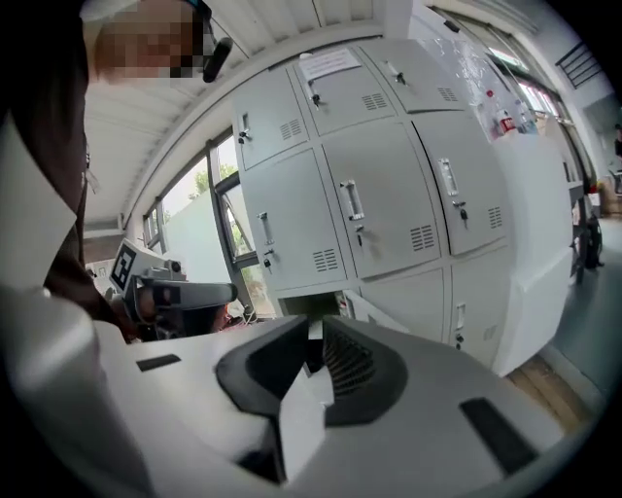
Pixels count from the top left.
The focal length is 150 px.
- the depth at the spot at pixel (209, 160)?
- Approximately 143.6 cm.
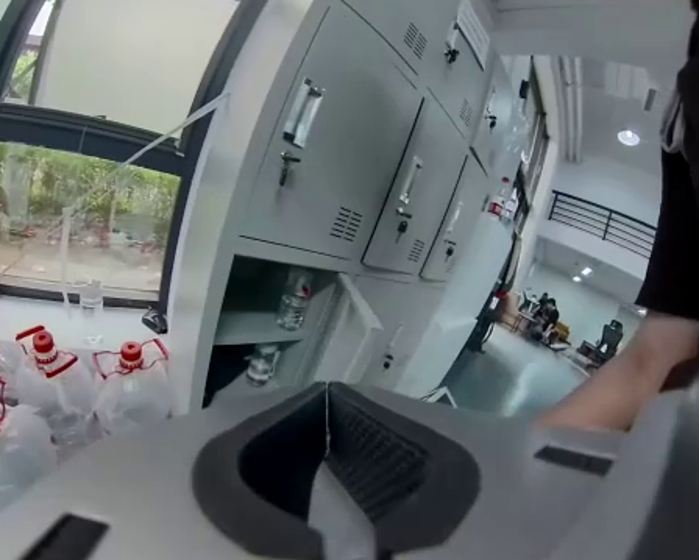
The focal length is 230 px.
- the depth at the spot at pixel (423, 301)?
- Approximately 86.9 cm.
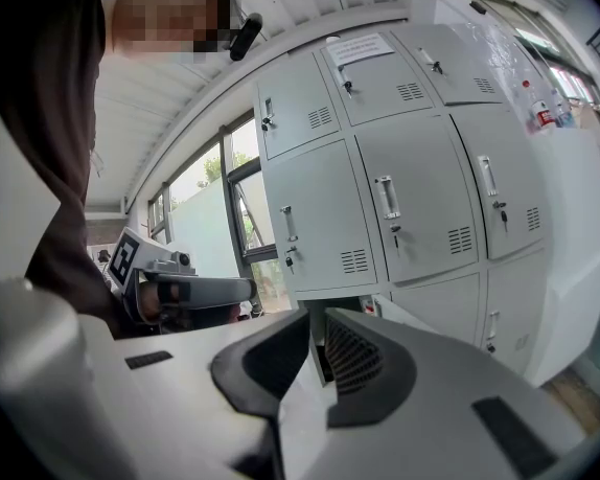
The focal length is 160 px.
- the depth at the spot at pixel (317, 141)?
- Approximately 42.3 cm.
